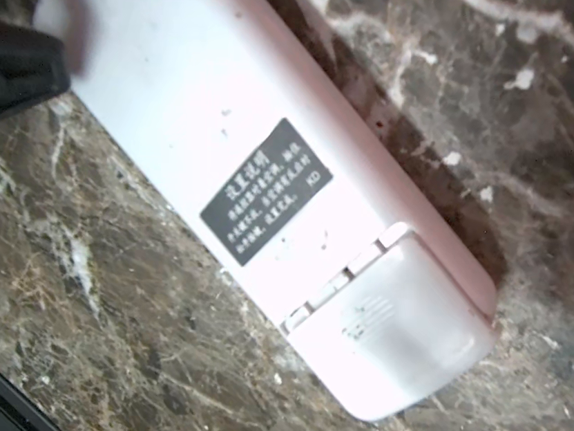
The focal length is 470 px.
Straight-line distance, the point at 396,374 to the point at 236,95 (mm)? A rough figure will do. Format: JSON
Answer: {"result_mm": 75}
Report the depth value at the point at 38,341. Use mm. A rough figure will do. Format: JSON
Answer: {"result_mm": 217}
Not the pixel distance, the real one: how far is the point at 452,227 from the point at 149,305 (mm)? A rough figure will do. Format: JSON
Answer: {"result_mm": 112}
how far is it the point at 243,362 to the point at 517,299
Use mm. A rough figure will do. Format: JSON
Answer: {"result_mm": 95}
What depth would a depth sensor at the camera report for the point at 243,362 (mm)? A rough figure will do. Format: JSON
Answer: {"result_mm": 167}
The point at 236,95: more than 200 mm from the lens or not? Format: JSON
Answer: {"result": false}
